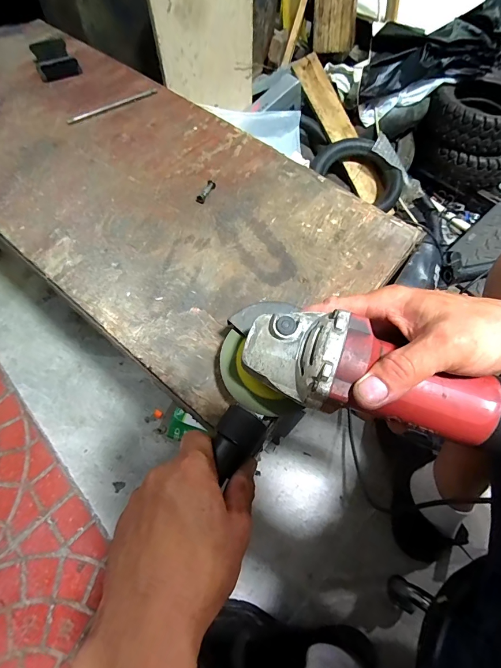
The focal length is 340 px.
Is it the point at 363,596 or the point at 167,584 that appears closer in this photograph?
the point at 167,584

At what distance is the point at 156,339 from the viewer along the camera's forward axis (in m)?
0.34

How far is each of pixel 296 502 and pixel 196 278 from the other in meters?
0.46

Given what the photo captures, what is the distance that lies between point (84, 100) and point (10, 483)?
26.31 inches

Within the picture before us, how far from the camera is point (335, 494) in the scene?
2.048 feet

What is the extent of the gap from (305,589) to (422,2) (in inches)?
58.53

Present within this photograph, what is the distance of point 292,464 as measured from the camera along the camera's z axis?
0.64 meters

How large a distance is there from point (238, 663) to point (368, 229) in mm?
611

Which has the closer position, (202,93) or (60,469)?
(60,469)

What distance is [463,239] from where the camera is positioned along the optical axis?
88.2 centimetres

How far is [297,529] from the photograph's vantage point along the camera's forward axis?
1.959 feet

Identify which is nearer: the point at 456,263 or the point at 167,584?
the point at 167,584

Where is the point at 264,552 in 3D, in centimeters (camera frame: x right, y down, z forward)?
(2.3, 37.5, 58.0)

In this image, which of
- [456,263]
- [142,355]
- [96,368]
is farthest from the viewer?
[456,263]

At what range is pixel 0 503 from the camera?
1.998 ft

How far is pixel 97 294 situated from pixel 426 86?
37.00 inches

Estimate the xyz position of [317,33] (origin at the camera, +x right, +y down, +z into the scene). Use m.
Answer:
(0.173, -0.775, 0.870)

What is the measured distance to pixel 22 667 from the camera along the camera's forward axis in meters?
0.52

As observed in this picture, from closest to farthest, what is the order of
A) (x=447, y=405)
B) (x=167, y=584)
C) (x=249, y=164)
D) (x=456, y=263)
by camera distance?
(x=167, y=584) → (x=447, y=405) → (x=249, y=164) → (x=456, y=263)

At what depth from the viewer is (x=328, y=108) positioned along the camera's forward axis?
34.96 inches

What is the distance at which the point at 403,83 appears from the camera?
2.608 feet

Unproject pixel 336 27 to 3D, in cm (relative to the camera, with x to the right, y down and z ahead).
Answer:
(21.9, -77.9, 85.9)

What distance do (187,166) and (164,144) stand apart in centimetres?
5.5
